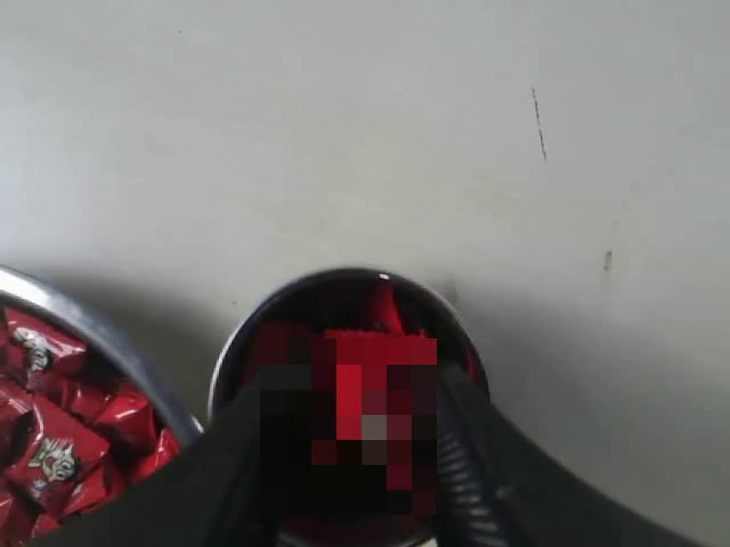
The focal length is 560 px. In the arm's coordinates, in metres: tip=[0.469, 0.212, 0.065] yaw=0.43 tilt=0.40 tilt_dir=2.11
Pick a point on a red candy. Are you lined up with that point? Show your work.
Red candy: at (64, 450)
Where the gripper would land: (367, 346)
Gap right in the picture ≈ -0.097 m
Gap up in the picture ≈ -0.032 m
Picture right, in the arm's axes = (cos(yaw), sin(yaw)) = (cos(0.43), sin(0.43)) = (0.909, 0.417)
Picture up, in the arm's axes = (-sin(yaw), cos(yaw)) = (-0.417, 0.909)
Move = gap right × picture right + gap up × picture up = -0.097 × (0.909, 0.417) + (-0.032) × (-0.417, 0.909) = (-0.075, -0.070) m
Target = tip + move = (0.469, 0.212) + (-0.075, -0.070) = (0.394, 0.142) m
Distance to move = √((-0.075)² + (-0.070)²) = 0.103 m
Lined up (within 0.02 m)? 0.103 ≥ 0.02, so no
